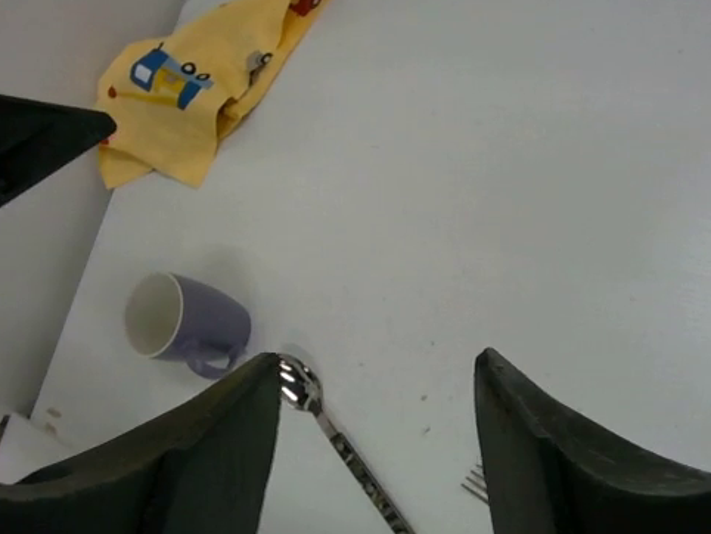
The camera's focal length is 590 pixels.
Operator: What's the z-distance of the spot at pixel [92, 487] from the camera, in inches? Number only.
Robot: 2.6
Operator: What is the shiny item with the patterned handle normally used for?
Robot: It is used for eating or stirring food and drinks.
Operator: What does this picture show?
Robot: A purple mug on its side, a metal spoon, the tips of a fork and a yellow cloth with vehicle pictures lie on a white surface, with dark gripper fingers at the edges of the view.
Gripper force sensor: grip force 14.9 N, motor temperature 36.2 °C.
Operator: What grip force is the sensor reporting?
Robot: 14.9 N
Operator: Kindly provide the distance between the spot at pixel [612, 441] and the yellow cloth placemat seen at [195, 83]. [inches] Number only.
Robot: 27.6
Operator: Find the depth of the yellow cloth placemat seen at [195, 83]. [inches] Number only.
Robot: 27.7
